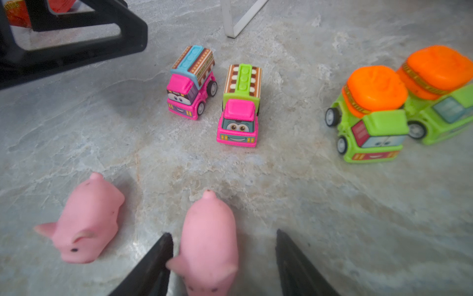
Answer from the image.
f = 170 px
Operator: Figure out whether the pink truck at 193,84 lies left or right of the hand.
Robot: left
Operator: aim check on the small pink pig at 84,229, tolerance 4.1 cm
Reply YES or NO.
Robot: NO
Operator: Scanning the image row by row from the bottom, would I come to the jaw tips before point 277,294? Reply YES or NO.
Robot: NO
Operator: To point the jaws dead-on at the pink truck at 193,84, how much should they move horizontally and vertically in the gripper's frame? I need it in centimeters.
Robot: left: 2.2 and up: 7.0
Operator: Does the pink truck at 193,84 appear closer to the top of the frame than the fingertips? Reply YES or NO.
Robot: YES
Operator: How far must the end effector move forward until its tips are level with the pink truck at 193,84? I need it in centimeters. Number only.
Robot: 7.5
